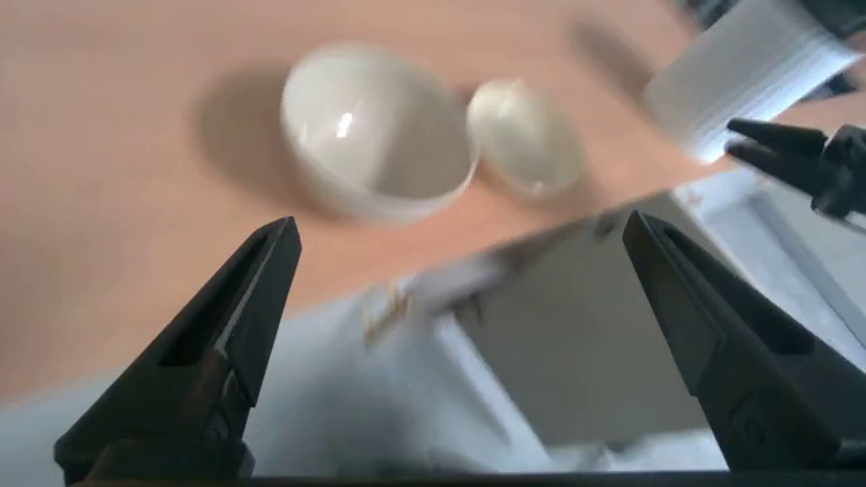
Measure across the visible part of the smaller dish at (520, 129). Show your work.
Real size: about 13.7 cm
Edges: (498, 80), (550, 194)
Apparent size = sqrt((550 - 498)^2 + (194 - 80)^2) = 125 px
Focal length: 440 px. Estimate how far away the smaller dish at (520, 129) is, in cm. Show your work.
Depth = focal length * real size / apparent size = 440 * 13.7 / 125 = 48.2 cm
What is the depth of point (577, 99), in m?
0.580
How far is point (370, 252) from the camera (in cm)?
34.9
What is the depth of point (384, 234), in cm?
36.1
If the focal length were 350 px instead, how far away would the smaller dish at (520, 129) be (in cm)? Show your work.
Depth = focal length * real size / apparent size = 350 * 13.7 / 125 = 38.4 cm
